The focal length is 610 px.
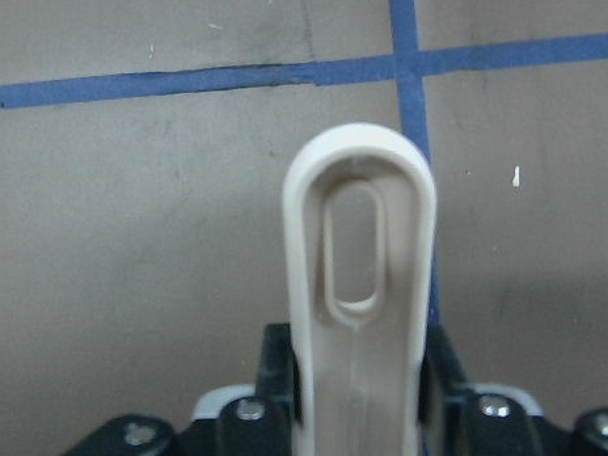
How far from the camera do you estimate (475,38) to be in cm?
23.9

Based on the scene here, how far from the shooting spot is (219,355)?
25.6 centimetres

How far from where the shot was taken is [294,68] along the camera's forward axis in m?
0.246

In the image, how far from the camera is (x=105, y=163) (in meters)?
0.255

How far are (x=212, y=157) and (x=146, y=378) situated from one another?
0.316 ft

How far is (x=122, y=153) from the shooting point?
25.4 centimetres

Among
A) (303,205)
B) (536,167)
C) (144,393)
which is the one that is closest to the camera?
(303,205)

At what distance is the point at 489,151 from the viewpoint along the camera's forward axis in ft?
0.791

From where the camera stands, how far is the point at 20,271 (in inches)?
10.29

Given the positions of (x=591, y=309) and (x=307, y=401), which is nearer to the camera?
(x=307, y=401)

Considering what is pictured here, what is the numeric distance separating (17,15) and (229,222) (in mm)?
125

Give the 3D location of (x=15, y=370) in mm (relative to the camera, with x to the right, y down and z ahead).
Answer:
(-123, 60, 264)

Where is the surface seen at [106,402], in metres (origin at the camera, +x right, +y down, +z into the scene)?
(-0.083, 0.074, 0.262)

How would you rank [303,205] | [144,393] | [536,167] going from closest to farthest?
[303,205] → [536,167] → [144,393]

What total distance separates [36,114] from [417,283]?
0.627 ft

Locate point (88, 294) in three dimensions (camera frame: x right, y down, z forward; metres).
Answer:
(-0.090, 0.028, 0.259)

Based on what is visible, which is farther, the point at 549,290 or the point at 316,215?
the point at 549,290

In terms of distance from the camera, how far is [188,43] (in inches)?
9.80

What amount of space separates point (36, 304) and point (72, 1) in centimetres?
12.8

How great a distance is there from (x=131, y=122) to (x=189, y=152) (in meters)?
0.027

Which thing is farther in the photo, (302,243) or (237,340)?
(237,340)

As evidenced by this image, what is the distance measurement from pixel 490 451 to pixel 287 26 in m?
0.192

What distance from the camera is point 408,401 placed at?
0.497 ft
